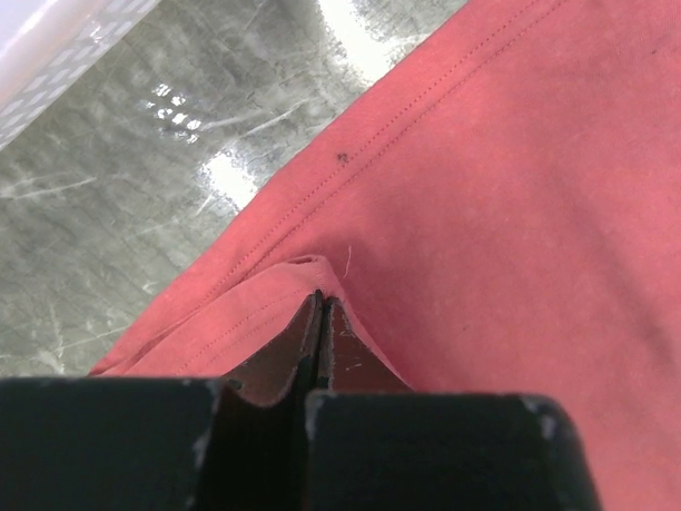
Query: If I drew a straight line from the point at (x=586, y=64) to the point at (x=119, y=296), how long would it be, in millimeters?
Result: 206 mm.
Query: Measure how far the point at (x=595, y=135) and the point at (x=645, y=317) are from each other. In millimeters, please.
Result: 81 mm.
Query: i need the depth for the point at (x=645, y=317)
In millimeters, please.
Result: 181 mm.
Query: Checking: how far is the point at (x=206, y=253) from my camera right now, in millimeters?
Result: 180 mm.
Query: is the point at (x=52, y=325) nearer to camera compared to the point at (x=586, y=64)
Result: No.
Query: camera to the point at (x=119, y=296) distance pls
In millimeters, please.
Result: 188 mm.
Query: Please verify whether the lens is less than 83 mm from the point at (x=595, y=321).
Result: No.
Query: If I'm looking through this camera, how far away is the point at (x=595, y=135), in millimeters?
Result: 160 mm.
